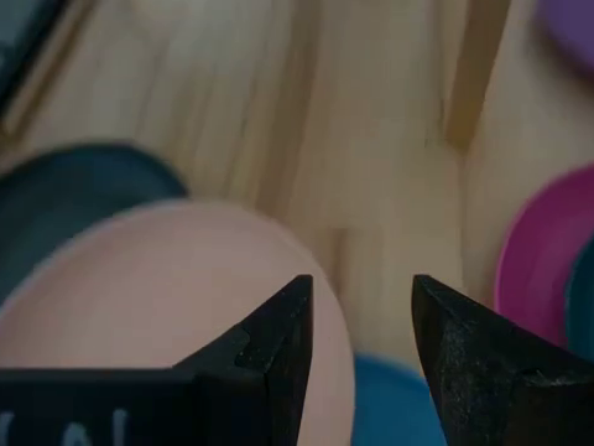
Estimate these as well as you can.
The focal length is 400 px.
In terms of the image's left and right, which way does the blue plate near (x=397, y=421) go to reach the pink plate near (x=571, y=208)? right
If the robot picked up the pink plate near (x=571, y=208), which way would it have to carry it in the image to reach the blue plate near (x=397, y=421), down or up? down
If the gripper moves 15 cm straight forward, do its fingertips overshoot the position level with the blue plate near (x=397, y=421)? yes
